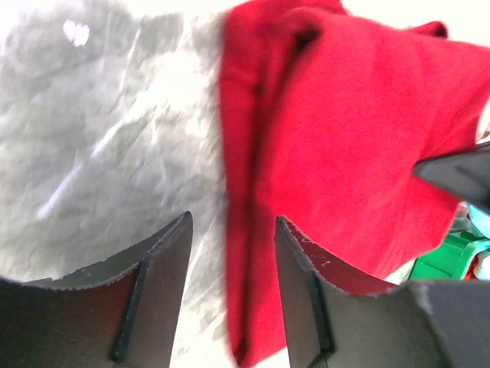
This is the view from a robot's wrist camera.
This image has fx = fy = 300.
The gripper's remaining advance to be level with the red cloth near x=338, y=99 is 7 centimetres.
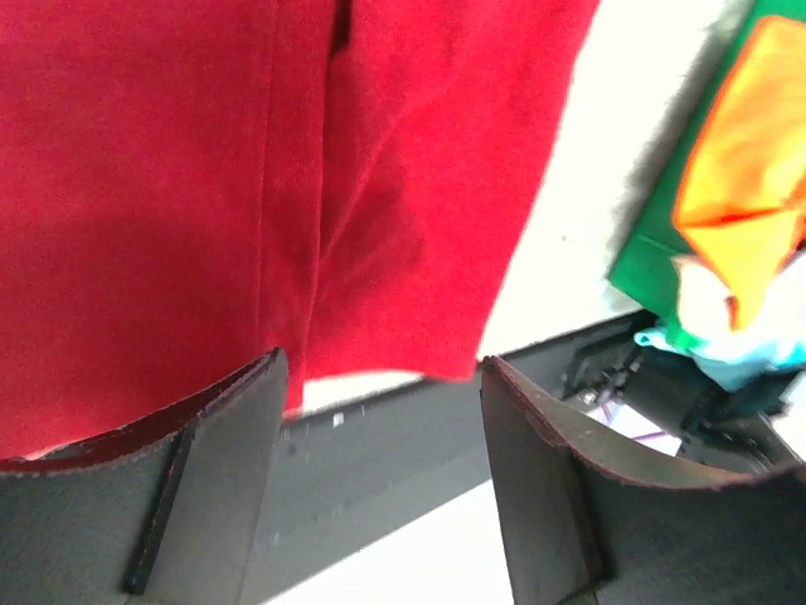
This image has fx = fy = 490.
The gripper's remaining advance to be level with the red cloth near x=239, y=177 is 3 centimetres.
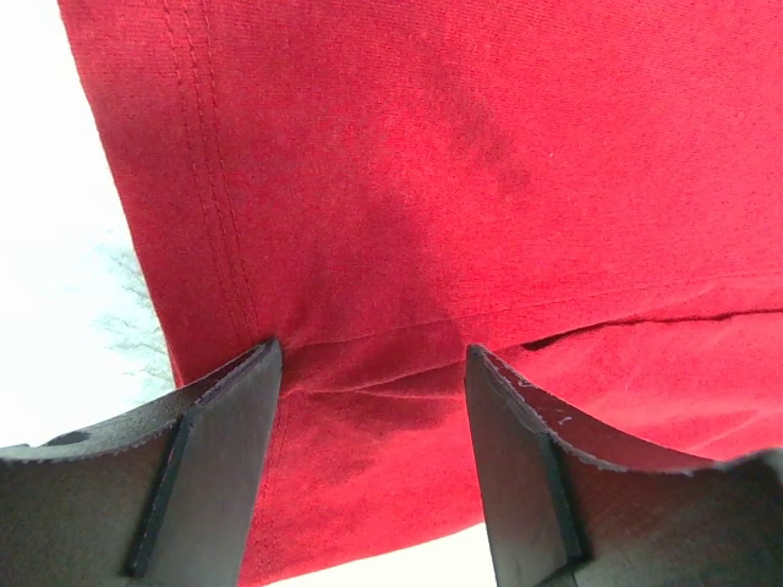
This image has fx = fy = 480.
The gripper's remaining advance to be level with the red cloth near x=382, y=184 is 3 centimetres.
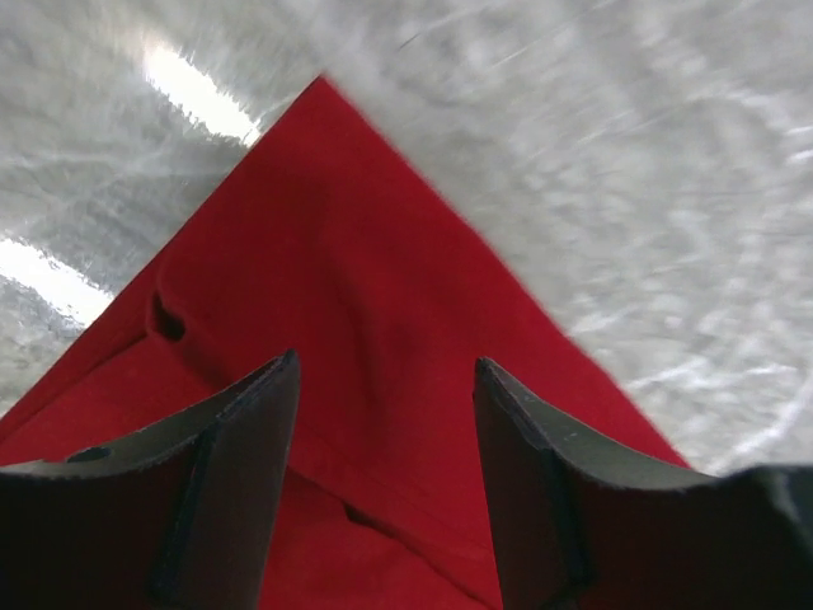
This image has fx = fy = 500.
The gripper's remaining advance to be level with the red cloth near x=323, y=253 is 6 centimetres.
